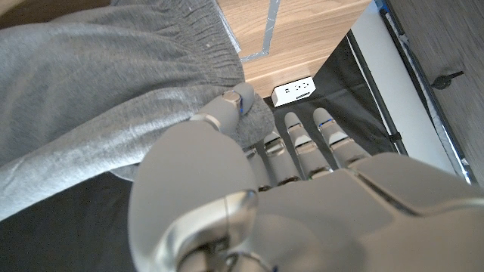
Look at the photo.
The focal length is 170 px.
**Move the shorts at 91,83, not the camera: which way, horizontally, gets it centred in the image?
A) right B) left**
A)

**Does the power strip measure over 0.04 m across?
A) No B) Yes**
B)

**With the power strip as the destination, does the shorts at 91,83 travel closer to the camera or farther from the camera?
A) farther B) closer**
A)

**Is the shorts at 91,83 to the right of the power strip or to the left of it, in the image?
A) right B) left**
B)

